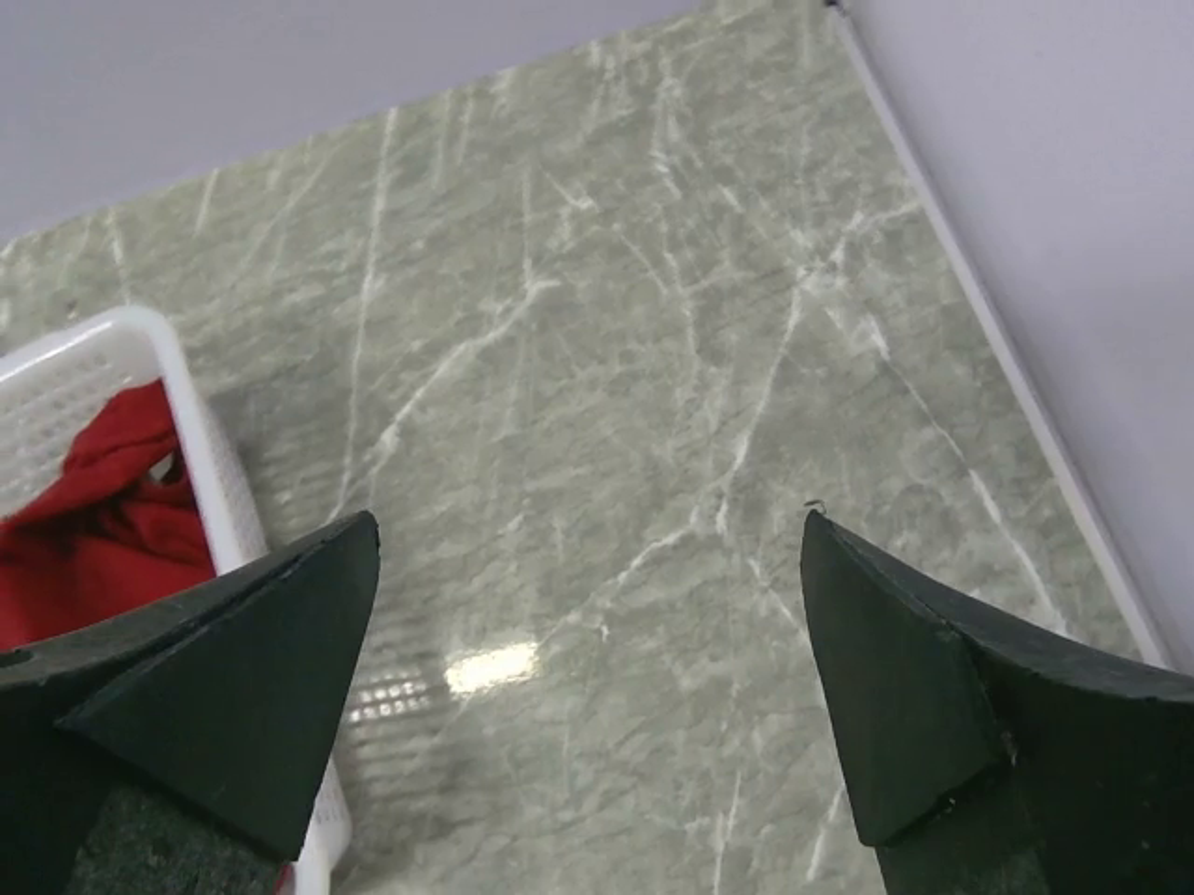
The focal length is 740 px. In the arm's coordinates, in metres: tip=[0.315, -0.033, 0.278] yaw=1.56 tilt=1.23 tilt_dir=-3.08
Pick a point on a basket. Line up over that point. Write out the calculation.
Basket: pixel (56, 383)
Where the gripper would land: (696, 643)
Error right in the picture ≈ -0.352 m
Error up in the picture ≈ 0.138 m
Picture right, in the arm's axes = (cos(yaw), sin(yaw)) = (cos(1.56), sin(1.56)) = (0.011, 1.000)
Picture up, in the arm's axes = (-sin(yaw), cos(yaw)) = (-1.000, 0.011)
Move = error right · picture right + error up · picture up = -0.352 · (0.011, 1.000) + 0.138 · (-1.000, 0.011) = (-0.142, -0.350) m
Goal = tip + move = (0.315, -0.033) + (-0.142, -0.350) = (0.173, -0.383) m
Length of the move = √((-0.142)² + (-0.350)²) = 0.378 m
Lined up before moving (within 0.02 m)? 0.378 ≥ 0.02, so no
